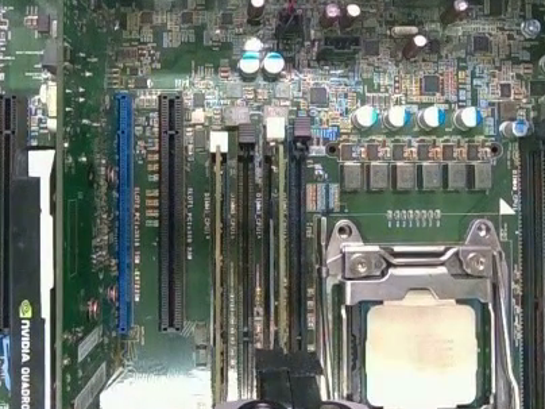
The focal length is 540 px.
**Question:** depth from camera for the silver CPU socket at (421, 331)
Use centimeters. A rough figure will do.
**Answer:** around 21 cm

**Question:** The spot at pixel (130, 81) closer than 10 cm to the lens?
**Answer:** no

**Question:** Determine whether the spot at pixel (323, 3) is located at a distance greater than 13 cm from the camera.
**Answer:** yes

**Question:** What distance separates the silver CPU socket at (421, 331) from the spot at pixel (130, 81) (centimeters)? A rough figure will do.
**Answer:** around 15 cm

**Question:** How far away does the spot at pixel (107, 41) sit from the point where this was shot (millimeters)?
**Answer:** around 177 mm

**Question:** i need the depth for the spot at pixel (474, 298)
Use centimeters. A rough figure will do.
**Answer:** around 22 cm

